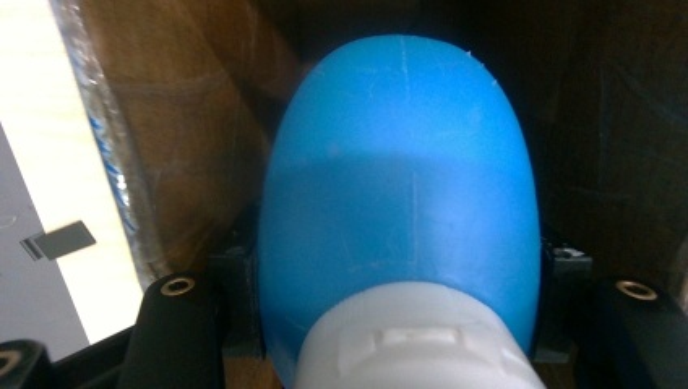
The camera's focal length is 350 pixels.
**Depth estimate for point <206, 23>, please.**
Point <206, 23> has a depth from the camera of 83 mm.

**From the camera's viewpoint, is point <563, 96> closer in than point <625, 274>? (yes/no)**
no

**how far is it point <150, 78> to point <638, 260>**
The 3D distance between point <150, 78> and point <638, 260> comes to 93 mm.

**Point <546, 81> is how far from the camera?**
In camera coordinates, point <546, 81> has a depth of 109 mm.

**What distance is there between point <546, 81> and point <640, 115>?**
The Euclidean distance from point <546, 81> to point <640, 115> measures 40 mm.

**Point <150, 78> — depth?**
The scene depth at point <150, 78> is 62 mm.

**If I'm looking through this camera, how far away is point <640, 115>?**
The range from the camera to point <640, 115> is 74 mm.

